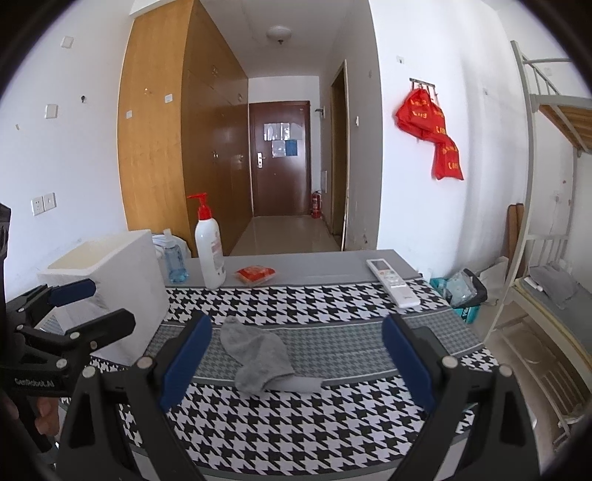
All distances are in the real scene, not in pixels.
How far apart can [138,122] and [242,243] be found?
1906 millimetres

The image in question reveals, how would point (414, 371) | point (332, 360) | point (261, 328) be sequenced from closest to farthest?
point (414, 371) → point (332, 360) → point (261, 328)

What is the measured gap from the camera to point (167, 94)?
3.496ft

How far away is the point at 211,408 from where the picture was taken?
8.17 inches

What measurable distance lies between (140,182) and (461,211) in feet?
7.696

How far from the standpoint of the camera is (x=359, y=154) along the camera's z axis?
5.388ft

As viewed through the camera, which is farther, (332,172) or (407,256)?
(332,172)

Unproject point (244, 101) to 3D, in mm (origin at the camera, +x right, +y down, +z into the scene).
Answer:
(-815, -2349, 2908)

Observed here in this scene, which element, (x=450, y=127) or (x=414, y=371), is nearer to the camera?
(x=414, y=371)

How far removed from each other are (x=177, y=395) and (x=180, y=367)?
0.039ft

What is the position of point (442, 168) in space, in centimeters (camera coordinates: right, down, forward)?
(91.9, -52.2, 114.4)

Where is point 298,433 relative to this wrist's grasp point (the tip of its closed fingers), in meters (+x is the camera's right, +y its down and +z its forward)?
(0.001, 0.156, 0.054)

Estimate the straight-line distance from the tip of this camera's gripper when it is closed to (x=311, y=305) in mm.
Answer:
284

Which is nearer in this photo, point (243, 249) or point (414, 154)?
point (414, 154)

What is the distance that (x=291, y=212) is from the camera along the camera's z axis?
3976mm

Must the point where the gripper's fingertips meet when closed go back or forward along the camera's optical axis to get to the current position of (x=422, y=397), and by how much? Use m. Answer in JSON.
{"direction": "back", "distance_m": 0.070}

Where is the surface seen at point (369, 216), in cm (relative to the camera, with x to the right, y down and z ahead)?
(51.5, -25.0, 153.1)

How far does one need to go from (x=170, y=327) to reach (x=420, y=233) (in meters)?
1.525

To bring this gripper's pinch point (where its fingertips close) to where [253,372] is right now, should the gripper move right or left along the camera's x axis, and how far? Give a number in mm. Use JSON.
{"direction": "left", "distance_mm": 51}

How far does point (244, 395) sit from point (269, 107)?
4.001 meters

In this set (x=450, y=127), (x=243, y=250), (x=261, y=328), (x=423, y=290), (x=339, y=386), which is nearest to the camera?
(x=339, y=386)

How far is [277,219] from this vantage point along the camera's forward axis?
375.2 centimetres

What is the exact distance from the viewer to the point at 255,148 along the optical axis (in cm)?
351.7

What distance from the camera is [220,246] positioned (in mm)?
465

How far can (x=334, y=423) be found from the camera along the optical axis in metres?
0.193

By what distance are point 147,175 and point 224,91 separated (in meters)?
1.391

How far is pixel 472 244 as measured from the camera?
1.433 meters
